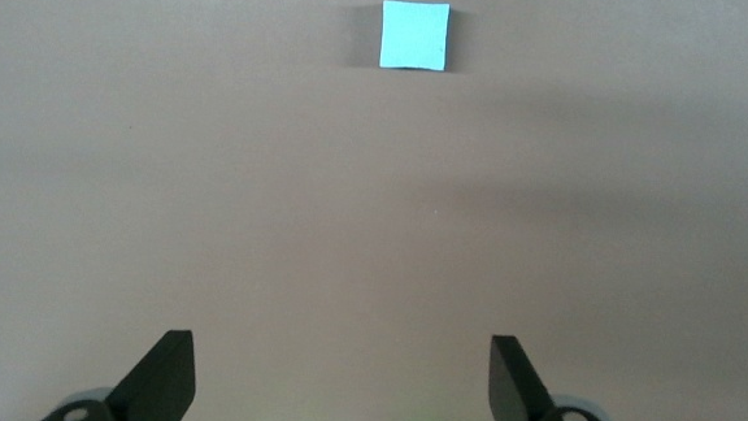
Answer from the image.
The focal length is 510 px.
Prompt: The small sky-blue matte cube @ (414,27) right of the gripper?
A: No B: Yes
Response: B

Prompt: if the hand moves 50 centimetres straight ahead, does it still fall short of the small sky-blue matte cube @ (414,27)
A: No B: Yes
Response: A

Prompt: End effector frame, image vertical: up or down toward the small sky-blue matte cube @ (414,27)?
A: up B: down
Response: A

